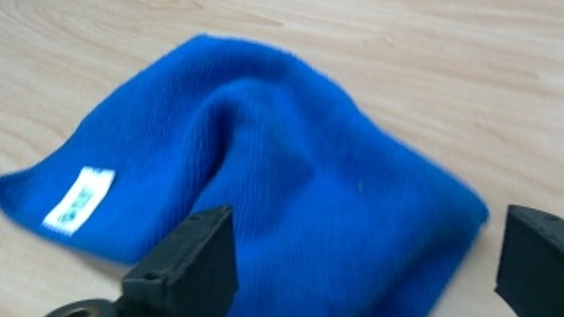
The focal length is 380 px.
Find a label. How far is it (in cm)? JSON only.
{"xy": [72, 212], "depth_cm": 17.6}
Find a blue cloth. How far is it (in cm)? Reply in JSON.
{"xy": [228, 128], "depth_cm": 18.0}
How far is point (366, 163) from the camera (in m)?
0.17
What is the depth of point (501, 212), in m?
0.17
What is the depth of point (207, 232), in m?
0.08
